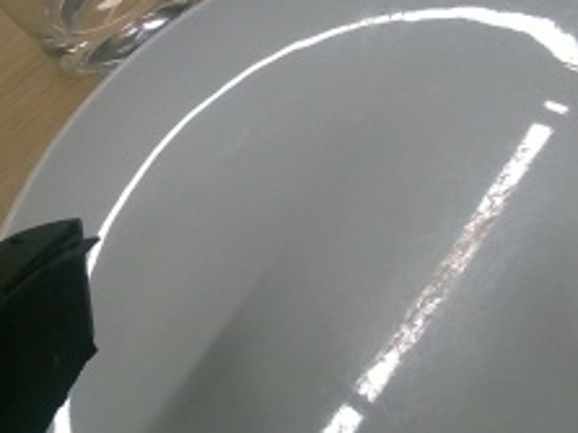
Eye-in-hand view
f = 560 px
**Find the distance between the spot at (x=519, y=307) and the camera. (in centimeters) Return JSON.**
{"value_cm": 11.3}

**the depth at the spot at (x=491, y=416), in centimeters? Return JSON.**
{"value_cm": 10.4}

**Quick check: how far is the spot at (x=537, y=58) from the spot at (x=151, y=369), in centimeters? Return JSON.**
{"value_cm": 11.9}

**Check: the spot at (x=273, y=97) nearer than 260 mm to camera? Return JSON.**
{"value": true}

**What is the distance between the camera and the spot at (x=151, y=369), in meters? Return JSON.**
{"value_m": 0.124}

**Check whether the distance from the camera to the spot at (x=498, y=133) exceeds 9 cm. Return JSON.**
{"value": true}

